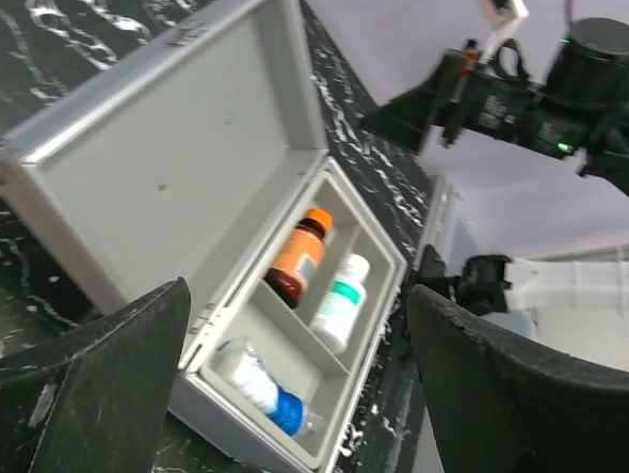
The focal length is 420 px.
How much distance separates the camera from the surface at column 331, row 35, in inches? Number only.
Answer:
27.1
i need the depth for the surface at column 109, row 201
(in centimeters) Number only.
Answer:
23.7
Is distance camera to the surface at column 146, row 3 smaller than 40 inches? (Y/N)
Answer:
Y
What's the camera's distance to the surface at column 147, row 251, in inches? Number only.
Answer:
10.5
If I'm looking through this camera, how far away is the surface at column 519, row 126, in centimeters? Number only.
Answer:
40.6
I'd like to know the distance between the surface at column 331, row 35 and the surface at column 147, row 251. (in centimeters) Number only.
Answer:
55.8
